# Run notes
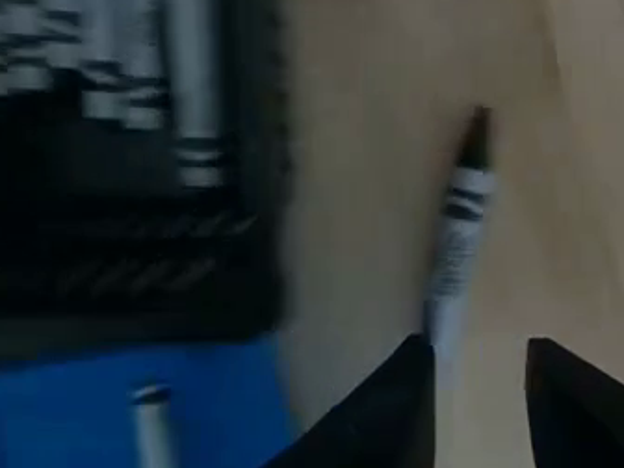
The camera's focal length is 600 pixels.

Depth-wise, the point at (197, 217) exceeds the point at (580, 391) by 6 centimetres.
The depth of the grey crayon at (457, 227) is 13 centimetres.
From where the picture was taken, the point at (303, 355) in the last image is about 15 centimetres away.
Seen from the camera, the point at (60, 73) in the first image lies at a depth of 14 centimetres.
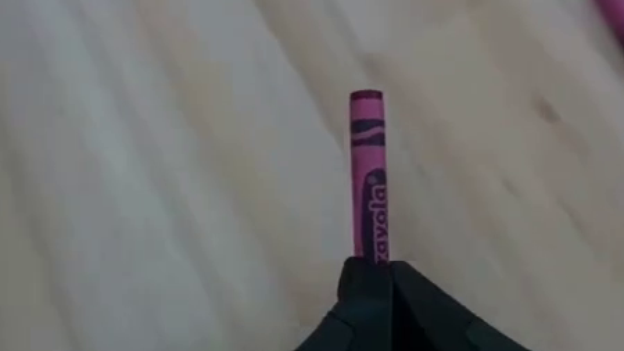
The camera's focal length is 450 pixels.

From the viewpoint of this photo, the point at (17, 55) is 16 centimetres away.
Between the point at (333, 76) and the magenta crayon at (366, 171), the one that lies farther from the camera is the point at (333, 76).
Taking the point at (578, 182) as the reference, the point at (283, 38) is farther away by 2 centimetres.
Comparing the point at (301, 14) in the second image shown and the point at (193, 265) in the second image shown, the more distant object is the point at (301, 14) in the second image shown.
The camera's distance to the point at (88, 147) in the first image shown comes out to 15 centimetres.
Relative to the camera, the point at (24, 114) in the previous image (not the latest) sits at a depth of 15 centimetres.
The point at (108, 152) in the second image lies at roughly 15 centimetres from the camera.
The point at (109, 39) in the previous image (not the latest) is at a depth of 13 centimetres.
